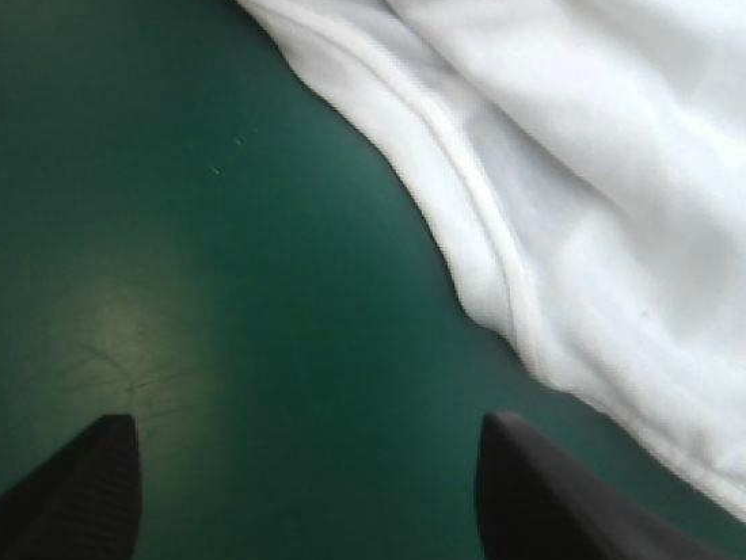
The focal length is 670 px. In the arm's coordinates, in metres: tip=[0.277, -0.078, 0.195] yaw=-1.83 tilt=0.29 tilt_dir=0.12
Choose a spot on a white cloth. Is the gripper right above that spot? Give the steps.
White cloth: pixel (560, 132)
Spot straight below the gripper: (348, 343)
Offset right in the image: about 0.069 m
Offset up in the image: about 0.068 m
Image right, in the arm's axes = (cos(yaw), sin(yaw)) = (cos(-1.83), sin(-1.83)) = (-0.256, -0.967)
Image up, in the arm's axes = (-sin(yaw), cos(yaw)) = (0.967, -0.256)
Move = offset right * image right + offset up * image up = 0.069 * (-0.256, -0.967) + 0.068 * (0.967, -0.256) = (0.048, -0.084) m
New position = tip + move = (0.277, -0.078) + (0.048, -0.084) = (0.325, -0.162) m
Length of the move = sqrt(0.048^2 + (-0.084)^2) = 0.097 m
Lined up (within 0.02 m)? 0.097 >= 0.02, so no
